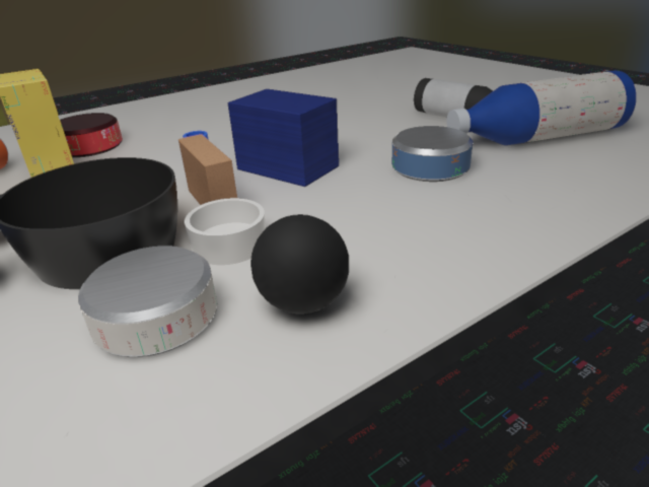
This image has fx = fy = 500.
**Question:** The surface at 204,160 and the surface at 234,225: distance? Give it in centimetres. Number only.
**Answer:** 6

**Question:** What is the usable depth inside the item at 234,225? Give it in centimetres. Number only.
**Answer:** 2

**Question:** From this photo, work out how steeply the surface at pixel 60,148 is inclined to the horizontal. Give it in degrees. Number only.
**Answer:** 90

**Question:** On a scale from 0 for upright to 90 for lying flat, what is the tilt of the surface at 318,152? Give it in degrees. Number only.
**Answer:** 0

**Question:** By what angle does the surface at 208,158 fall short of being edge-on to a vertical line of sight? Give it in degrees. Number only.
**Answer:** 89

